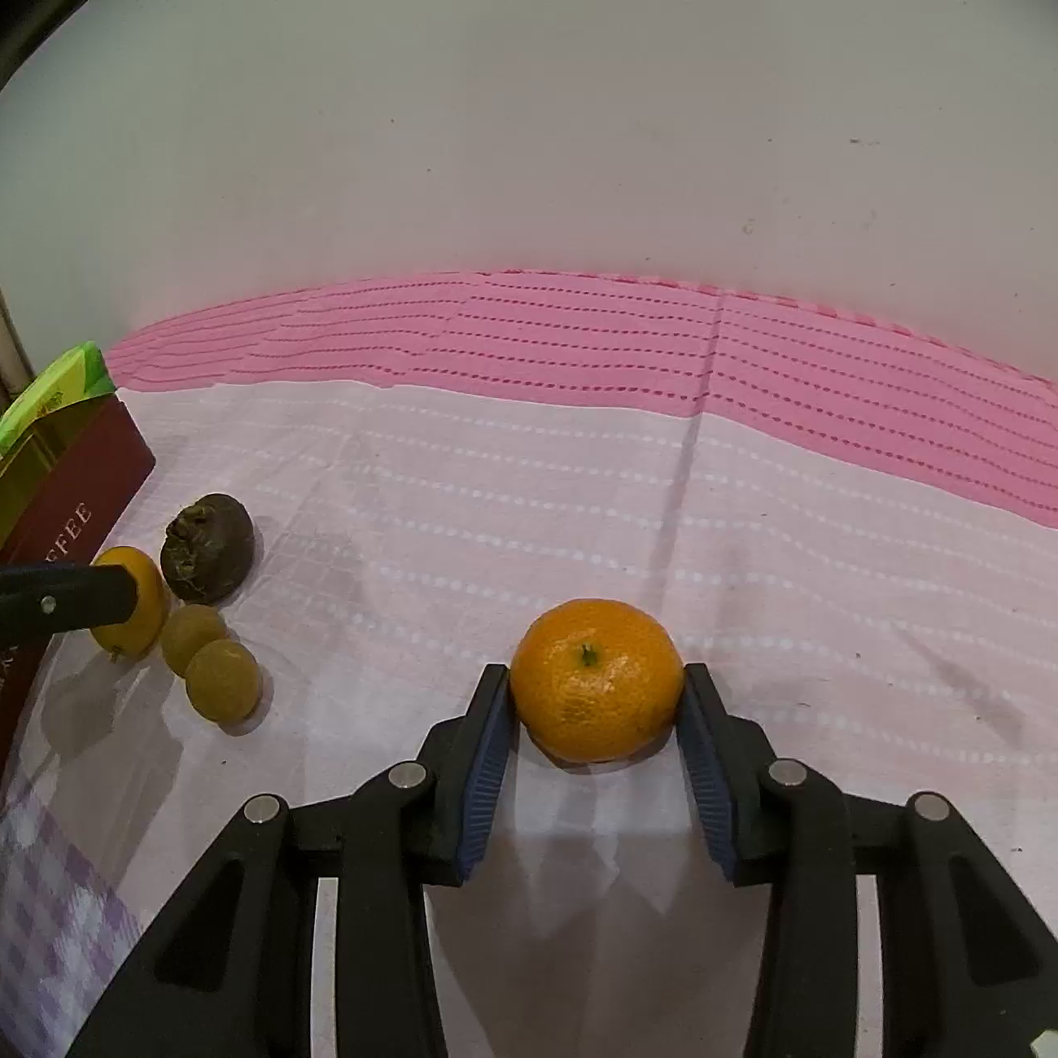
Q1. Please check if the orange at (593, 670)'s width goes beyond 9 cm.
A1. no

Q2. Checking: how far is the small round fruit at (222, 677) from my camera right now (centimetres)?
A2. It's 10.9 cm away.

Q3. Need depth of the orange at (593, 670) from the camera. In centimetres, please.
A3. 10.1 cm, roughly.

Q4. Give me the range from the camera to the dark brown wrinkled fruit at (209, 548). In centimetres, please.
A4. The camera is 13.4 cm from the dark brown wrinkled fruit at (209, 548).

